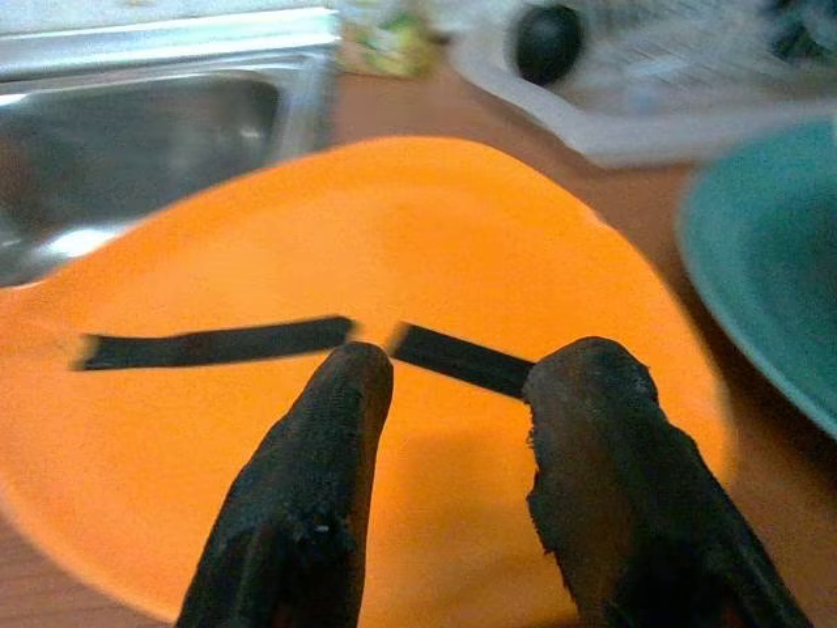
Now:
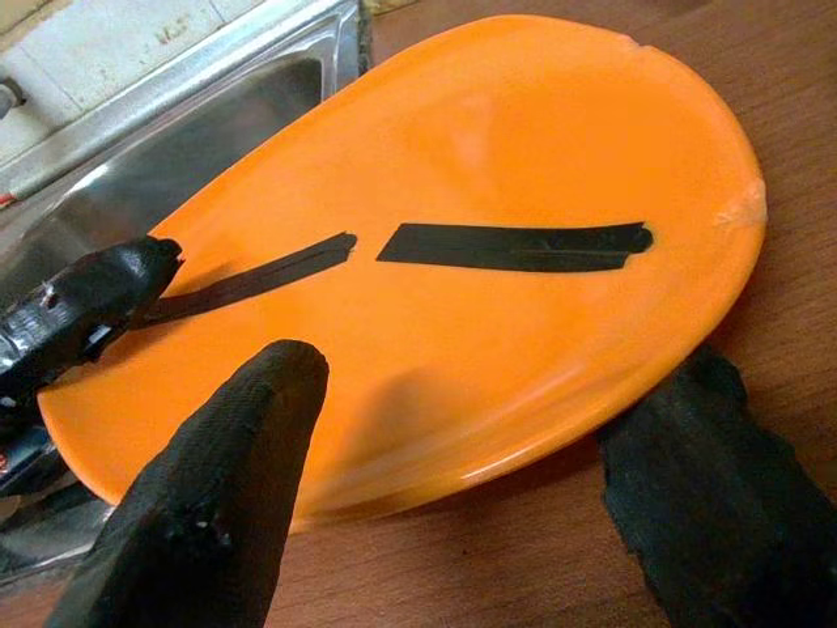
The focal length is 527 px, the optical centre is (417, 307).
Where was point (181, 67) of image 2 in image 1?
[132, 36]
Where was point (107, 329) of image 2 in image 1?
moved
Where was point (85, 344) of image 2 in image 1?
moved
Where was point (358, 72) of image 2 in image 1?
[319, 118]
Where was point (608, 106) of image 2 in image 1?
[518, 234]
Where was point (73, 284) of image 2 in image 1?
moved
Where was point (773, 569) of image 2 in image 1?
on the gripper
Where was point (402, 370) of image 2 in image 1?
hidden
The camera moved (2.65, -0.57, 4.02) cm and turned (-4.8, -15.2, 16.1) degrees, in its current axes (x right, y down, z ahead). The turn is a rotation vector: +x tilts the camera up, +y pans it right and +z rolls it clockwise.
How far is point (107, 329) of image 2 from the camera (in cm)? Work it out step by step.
Same point in image 1: it moved, so can't triangulate
Estimated depth ≈ 19.0 cm
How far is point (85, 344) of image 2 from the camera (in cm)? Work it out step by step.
Same point in image 1: it moved, so can't triangulate
Estimated depth ≈ 18.8 cm
